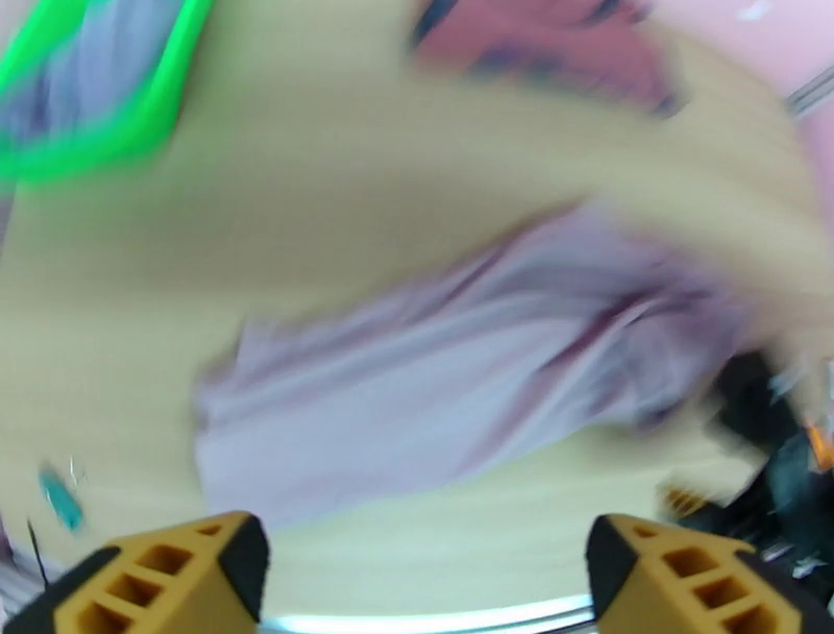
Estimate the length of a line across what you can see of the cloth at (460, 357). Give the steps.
Real size ≈ 14.4 cm
Edge pixels: (437, 277), (493, 466)
Apparent size = √((493 − 437)² + (466 − 277)²) = 197 px
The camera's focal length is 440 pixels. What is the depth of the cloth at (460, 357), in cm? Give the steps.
Distance = focal length × real size ÷ apparent size = 440 × 14.4 ÷ 197 = 32.2 cm
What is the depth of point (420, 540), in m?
0.290
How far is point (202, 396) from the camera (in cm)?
28.0
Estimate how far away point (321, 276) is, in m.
0.306
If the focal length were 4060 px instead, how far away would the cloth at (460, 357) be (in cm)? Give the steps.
Distance = focal length × real size ÷ apparent size = 4060 × 14.4 ÷ 197 = 296.8 cm
